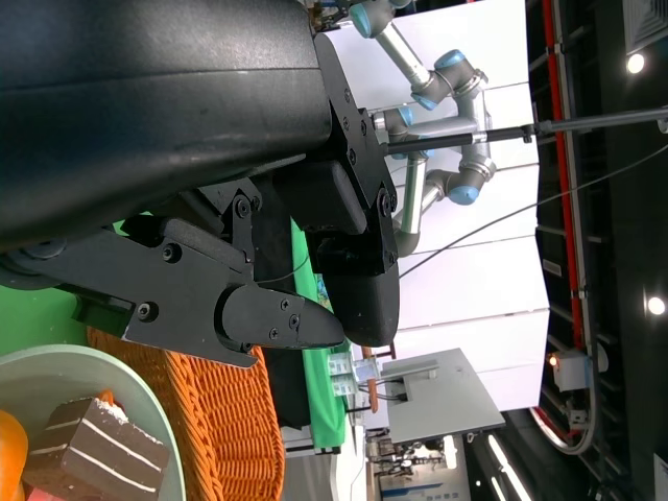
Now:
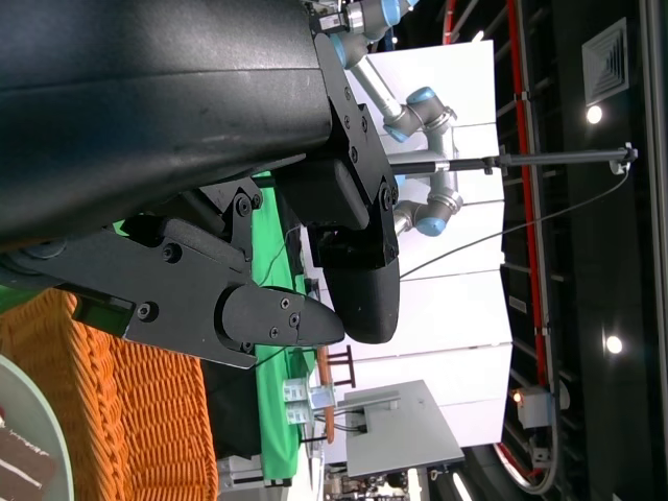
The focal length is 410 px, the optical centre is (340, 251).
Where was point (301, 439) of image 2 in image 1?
[346, 410]
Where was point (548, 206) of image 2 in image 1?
[584, 166]
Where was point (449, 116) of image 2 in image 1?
[479, 79]
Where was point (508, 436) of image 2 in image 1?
[545, 400]
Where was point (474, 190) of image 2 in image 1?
[508, 156]
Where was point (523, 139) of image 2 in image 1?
[556, 96]
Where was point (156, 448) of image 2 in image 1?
[227, 426]
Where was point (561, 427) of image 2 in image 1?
[598, 389]
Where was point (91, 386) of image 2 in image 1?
[181, 378]
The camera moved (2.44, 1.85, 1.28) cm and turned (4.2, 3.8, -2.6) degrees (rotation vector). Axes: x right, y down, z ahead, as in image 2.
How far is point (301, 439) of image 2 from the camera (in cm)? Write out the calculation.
Match in image 1: (346, 410)
Lens distortion: small
With the camera's turn undone = (346, 410) rotated by (-4.2, -3.8, 2.6) degrees = (310, 445)
Disparity in x = 310 - 301 = 9 px, too small to triangulate
Depth ≈ 103.7 cm
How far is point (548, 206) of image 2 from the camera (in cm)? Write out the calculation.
Match in image 1: (584, 166)
Lens distortion: small
With the camera's turn undone = (584, 166) rotated by (-4.2, -3.8, 2.6) degrees = (549, 209)
Disparity in y = 209 - 206 = 3 px, too small to triangulate
Depth ≈ 474.0 cm
